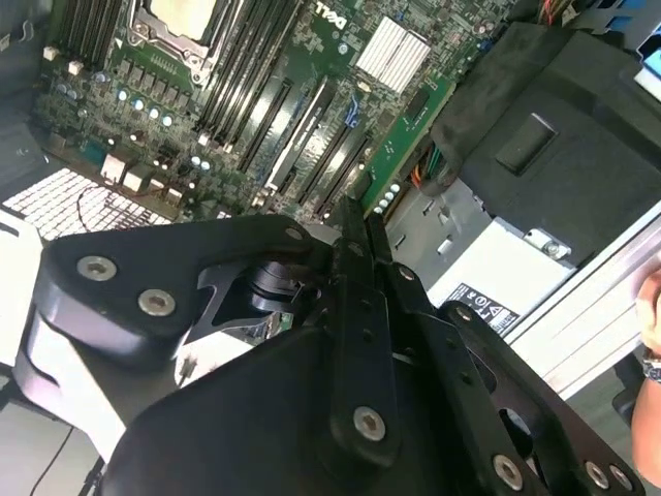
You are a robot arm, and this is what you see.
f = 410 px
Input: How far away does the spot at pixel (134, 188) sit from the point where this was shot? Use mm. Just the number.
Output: 366
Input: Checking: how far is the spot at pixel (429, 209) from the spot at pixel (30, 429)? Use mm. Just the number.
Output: 1835
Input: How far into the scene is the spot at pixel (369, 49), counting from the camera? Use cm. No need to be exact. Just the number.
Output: 32
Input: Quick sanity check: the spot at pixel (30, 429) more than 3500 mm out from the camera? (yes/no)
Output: No
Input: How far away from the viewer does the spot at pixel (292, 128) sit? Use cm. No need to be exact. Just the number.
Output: 29
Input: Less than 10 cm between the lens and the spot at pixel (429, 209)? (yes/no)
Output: No
